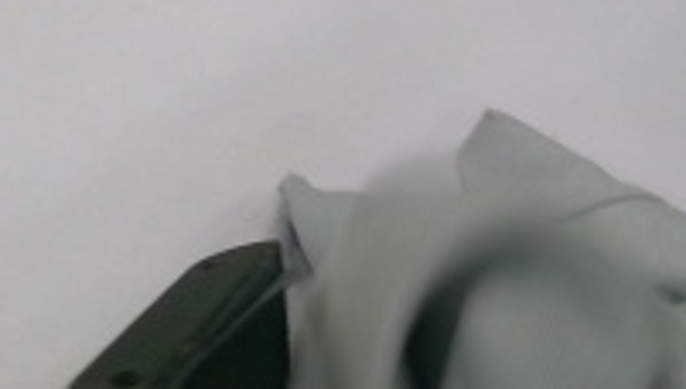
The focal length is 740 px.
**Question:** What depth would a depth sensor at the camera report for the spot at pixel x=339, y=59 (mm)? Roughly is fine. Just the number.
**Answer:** 323

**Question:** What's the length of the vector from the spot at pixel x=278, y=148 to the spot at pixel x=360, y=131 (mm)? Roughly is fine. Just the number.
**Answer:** 33

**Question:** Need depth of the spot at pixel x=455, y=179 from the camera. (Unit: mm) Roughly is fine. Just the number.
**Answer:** 285

